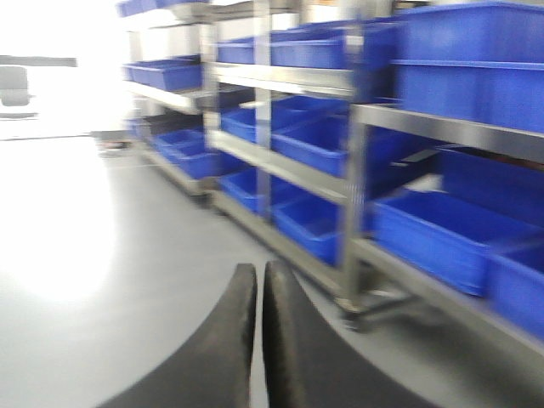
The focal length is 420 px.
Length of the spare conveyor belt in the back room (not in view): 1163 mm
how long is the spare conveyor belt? 1163 mm
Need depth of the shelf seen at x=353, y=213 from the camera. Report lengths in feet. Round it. 5
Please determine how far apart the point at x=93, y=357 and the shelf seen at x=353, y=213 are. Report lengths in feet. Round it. 3
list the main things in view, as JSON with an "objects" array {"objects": ["blue plastic bins", "metal shelving", "grey floor", "dark gripper fingers"]}
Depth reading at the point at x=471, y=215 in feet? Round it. 4
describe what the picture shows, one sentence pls A slightly blurry view down a bright room with metal shelves of blue plastic bins along the right and dark gripper fingers at the bottom.
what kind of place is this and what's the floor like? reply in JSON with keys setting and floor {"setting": "indoor storage area or warehouse", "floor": "smooth grey"}
